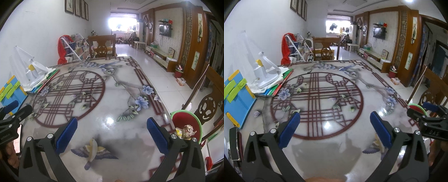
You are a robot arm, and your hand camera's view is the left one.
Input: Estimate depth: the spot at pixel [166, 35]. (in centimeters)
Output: 207.7 cm.
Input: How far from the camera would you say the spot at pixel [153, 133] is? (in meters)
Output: 0.086 m.
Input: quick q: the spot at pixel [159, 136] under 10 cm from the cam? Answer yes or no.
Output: Yes.
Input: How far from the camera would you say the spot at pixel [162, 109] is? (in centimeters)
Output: 28.6 cm.
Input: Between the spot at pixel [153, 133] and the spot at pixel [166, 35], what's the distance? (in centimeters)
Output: 347.8 cm.
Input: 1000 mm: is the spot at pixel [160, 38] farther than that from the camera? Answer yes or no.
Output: Yes.
